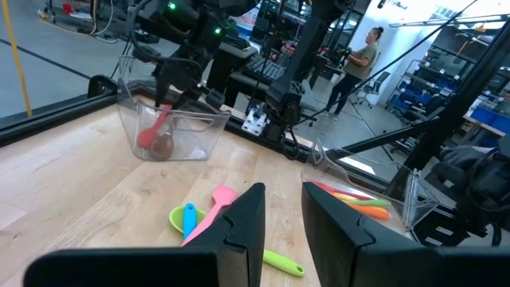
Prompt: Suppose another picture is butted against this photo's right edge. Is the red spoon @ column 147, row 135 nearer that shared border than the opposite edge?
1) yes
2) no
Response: 2)

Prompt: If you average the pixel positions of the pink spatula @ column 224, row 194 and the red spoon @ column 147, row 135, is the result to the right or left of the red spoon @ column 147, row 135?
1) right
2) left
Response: 1)

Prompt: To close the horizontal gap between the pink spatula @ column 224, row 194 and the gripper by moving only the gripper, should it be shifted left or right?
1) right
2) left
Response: 2)

